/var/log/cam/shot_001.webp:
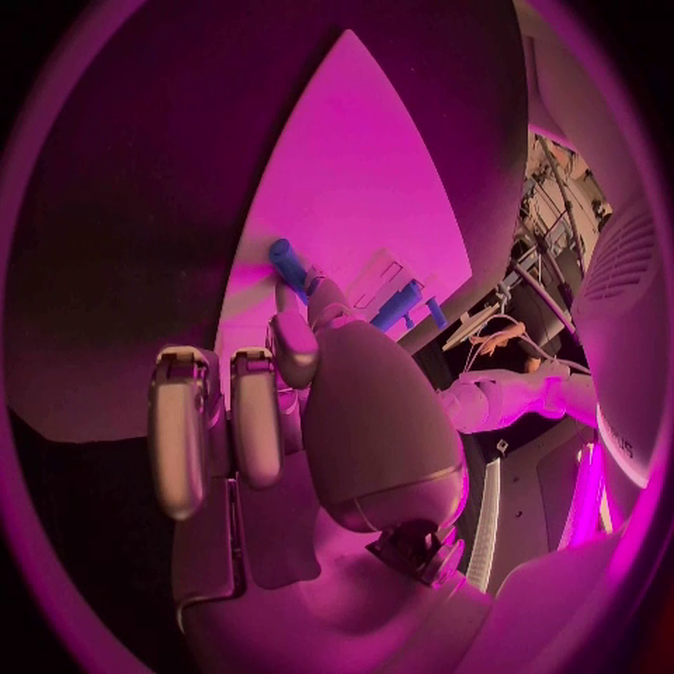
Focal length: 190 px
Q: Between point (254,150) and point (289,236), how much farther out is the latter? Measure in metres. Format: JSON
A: {"value_m": 0.043}
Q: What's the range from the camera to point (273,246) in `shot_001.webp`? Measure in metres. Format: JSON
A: {"value_m": 0.108}
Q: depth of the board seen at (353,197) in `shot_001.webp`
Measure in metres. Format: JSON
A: {"value_m": 0.106}
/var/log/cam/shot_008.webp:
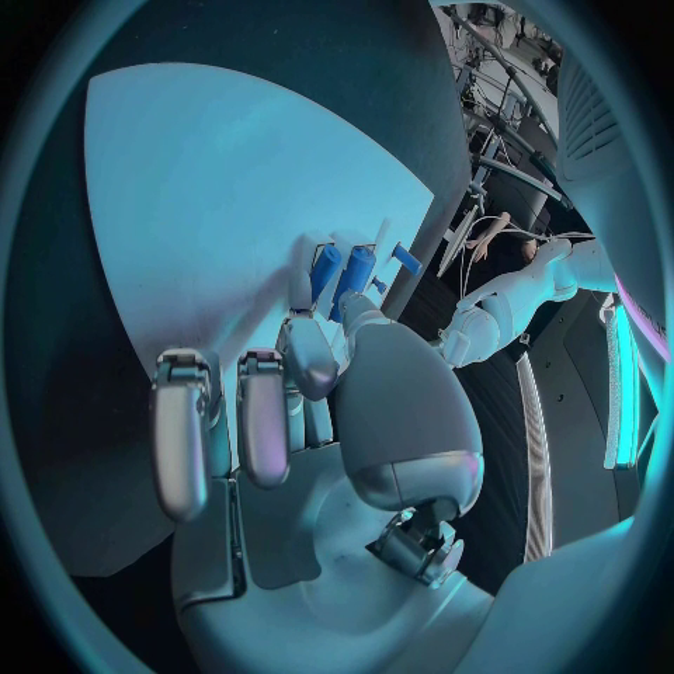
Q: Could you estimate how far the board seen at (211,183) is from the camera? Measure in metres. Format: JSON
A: {"value_m": 0.063}
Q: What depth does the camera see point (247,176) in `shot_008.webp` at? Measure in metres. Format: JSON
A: {"value_m": 0.073}
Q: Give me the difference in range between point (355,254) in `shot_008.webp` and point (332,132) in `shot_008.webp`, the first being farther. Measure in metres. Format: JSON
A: {"value_m": 0.057}
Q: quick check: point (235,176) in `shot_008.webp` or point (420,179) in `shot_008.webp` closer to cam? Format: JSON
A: {"value": "point (235,176) in `shot_008.webp`"}
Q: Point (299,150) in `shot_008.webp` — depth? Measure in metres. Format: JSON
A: {"value_m": 0.084}
